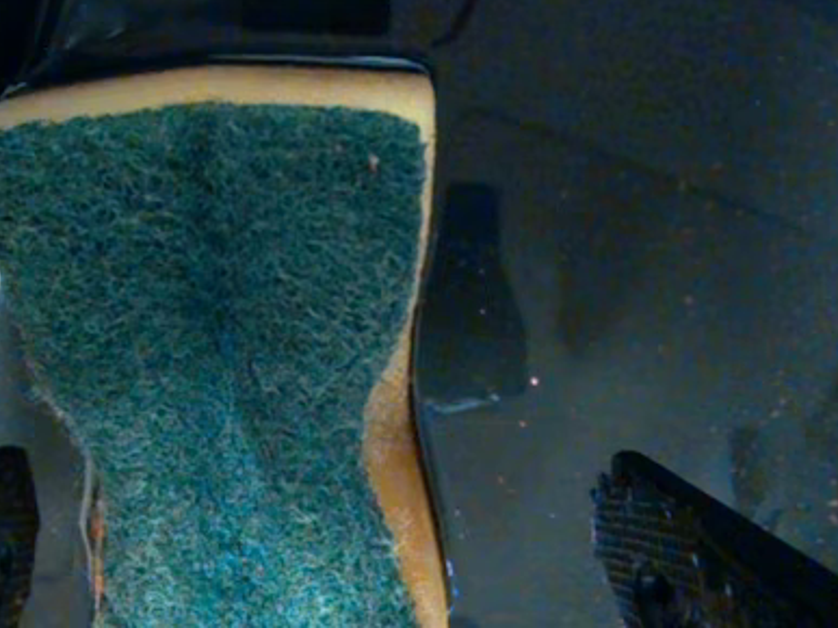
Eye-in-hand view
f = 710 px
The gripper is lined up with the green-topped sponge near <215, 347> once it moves 0.4 in to the left and 0.9 in up.
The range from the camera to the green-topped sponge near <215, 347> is 3.3 in.
